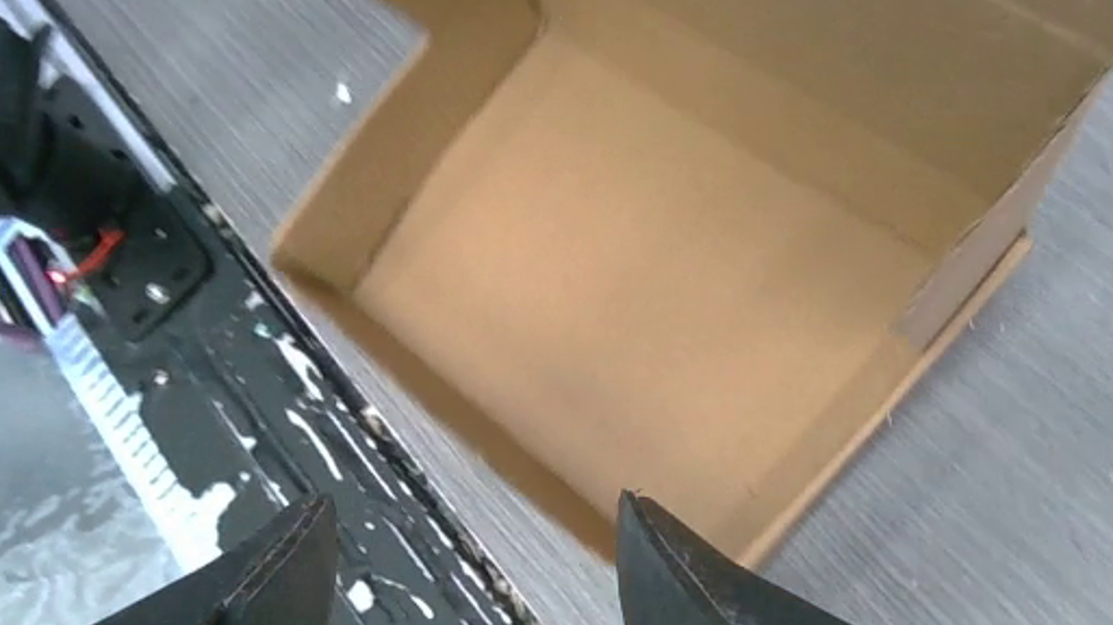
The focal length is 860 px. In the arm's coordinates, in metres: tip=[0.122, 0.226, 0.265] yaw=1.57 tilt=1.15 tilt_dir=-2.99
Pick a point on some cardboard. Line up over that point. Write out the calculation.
Cardboard: pixel (717, 144)
Going straight down, the gripper lands at: (657, 574)
Offset right in the image ≈ 0.039 m
Offset up in the image ≈ 0.200 m
Image right, in the arm's axes = (cos(yaw), sin(yaw)) = (cos(1.57), sin(1.57)) = (0.001, 1.000)
Image up, in the arm's axes = (-sin(yaw), cos(yaw)) = (-1.000, 0.001)
Move = offset right · image right + offset up · image up = 0.039 · (0.001, 1.000) + 0.200 · (-1.000, 0.001) = (-0.200, 0.039) m
Target = tip + move = (0.122, 0.226) + (-0.200, 0.039) = (-0.078, 0.265) m
Length of the move = √((-0.200)² + 0.039²) = 0.204 m
Lined up to begin with (within 0.02 m)? 0.204 ≥ 0.02, so no
